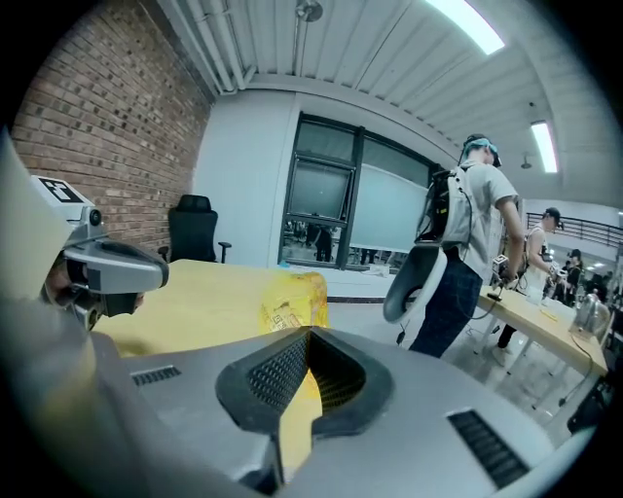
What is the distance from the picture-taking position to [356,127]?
179.4cm

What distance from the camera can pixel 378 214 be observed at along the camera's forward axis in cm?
212.7

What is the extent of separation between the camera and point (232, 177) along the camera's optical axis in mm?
1448

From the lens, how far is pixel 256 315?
0.311 metres

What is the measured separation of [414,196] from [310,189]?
1820 millimetres

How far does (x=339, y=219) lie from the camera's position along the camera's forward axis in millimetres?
2122

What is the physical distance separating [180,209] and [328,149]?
207.2 cm

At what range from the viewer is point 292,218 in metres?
1.942

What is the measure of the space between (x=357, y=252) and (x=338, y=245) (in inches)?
13.22

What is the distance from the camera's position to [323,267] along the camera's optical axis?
6.953 ft

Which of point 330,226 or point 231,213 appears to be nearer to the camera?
point 231,213

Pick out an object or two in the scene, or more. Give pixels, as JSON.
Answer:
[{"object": "wrapper", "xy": [293, 302]}]

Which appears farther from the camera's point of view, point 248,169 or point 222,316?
point 248,169

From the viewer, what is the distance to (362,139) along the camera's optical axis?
177.9cm

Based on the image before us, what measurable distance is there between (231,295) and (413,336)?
70.81 inches

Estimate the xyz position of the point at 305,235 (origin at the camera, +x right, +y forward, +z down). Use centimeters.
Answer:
(-8.6, 208.4, -25.1)

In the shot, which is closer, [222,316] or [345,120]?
[222,316]

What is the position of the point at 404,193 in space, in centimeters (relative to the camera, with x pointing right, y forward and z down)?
(156.2, 211.9, -101.4)
